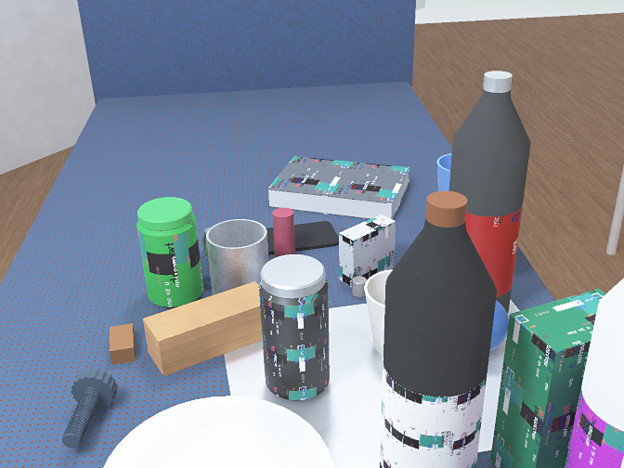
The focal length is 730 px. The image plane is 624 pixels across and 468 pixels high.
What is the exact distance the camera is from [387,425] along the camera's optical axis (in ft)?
2.104

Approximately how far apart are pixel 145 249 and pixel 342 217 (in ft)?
1.227

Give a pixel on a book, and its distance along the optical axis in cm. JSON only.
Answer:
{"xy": [340, 188], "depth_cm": 121.8}

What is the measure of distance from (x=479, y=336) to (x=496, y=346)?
30.6cm

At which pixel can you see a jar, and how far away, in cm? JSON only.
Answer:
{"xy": [294, 326], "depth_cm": 75.8}

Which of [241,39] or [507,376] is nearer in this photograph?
[507,376]

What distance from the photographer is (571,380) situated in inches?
24.57

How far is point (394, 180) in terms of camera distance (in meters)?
1.239

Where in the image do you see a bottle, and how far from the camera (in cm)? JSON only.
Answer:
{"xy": [436, 344], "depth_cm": 56.6}

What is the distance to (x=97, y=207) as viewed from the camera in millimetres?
1252

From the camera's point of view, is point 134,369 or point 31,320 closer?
point 134,369

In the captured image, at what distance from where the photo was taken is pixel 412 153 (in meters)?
1.423

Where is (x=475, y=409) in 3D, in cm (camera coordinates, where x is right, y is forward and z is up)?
(13.7, 61.4, -14.7)

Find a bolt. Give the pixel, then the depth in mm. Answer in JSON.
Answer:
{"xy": [89, 399], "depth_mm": 777}

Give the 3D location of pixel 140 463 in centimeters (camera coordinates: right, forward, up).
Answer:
(-17.2, 72.2, -23.0)

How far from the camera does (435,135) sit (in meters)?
1.505

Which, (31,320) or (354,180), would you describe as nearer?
(31,320)

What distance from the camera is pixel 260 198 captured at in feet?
4.161

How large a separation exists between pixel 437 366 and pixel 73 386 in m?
0.426

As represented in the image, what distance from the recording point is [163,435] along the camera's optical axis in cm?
75.2

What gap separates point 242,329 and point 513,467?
351mm
